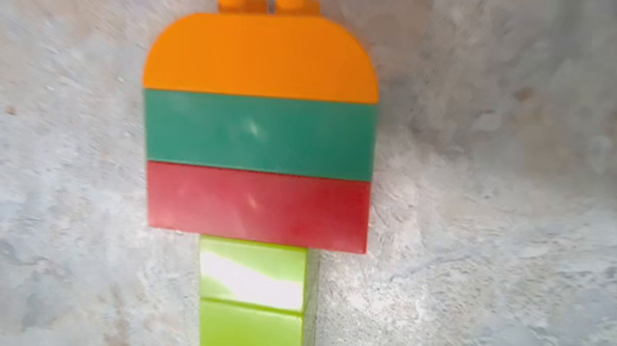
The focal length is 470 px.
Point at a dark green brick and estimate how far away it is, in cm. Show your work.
Position in the image: (209, 130)
Endpoints: (145, 127), (374, 142)
Span in the image = sqrt((374 - 145)^2 + (142 - 127)^2) = 229 px
Physical span: about 6.0 cm
Depth = focal length * physical span / span in the image = 470 * 6.0 / 229 = 12.3 cm
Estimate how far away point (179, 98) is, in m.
0.122
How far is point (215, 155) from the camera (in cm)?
12.3
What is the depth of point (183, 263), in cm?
17.8
